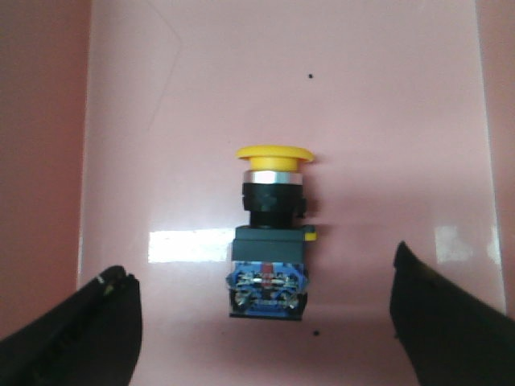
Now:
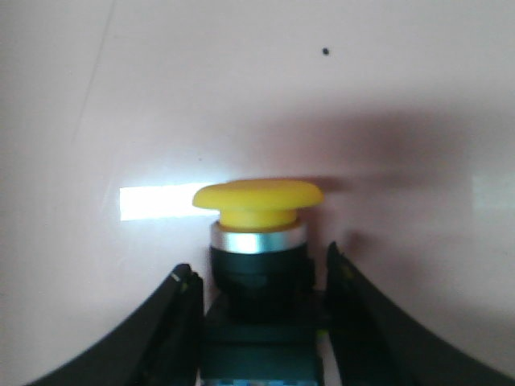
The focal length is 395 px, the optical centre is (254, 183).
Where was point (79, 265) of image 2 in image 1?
[147, 211]
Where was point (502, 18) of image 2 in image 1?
[422, 54]
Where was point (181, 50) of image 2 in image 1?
[219, 74]
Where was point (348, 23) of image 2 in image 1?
[324, 58]
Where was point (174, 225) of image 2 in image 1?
[210, 185]
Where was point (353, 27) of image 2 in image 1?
[327, 60]
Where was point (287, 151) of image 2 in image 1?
[285, 137]
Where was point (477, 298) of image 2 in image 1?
[411, 232]
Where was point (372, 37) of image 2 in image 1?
[340, 66]
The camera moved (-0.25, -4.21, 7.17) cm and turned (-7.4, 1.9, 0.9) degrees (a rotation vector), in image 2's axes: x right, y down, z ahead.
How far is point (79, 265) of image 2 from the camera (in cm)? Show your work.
In image 1: (147, 211)
Lens distortion: small
With the camera's turn undone = (147, 211) rotated by (7.4, -1.9, -0.9) degrees = (133, 162)
Disparity in y = 162 - 265 = -103 px
Pixels from centre = 162 - 183 = -21 px
Depth = (focal length * move down - pixels from centre * move ahead) / disparity = (395 * (-4.21) - (-21) * 7.17) / (-103) = (-1662.95 - (-150.57)) / (-103) = -1512.38 / (-103) = 14.7 cm
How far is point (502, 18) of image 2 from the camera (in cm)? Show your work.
In image 1: (422, 54)
Lens distortion: small
With the camera's turn undone = (422, 54) rotated by (7.4, -1.9, -0.9) degrees = (413, -6)
Disparity in x = 413 - 502 = -89 px
Pixels from centre = 413 - 254 = 159 px
Depth = (focal length * move right - pixels from centre * move ahead) / disparity = (395 * (-0.25) - 159 * 7.17) / (-89) = (-98.75 - 1140.03) / (-89) = -1238.78 / (-89) = 13.9 cm
